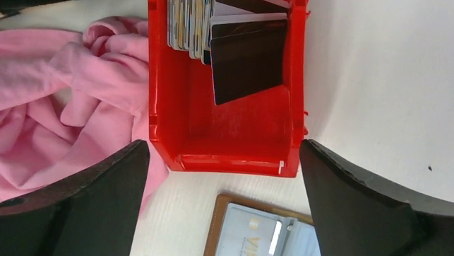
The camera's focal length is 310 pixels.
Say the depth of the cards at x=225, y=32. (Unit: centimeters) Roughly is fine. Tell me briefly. Approximately 24 centimeters.
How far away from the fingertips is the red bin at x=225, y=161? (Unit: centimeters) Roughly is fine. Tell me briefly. The fingertips are 13 centimeters from the red bin at x=225, y=161.
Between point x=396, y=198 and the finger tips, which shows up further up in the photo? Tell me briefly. The finger tips are further up in the photo.
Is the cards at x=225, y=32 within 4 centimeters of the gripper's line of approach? Yes
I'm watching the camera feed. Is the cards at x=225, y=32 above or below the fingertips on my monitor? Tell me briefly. The cards at x=225, y=32 appears above the fingertips in the image.
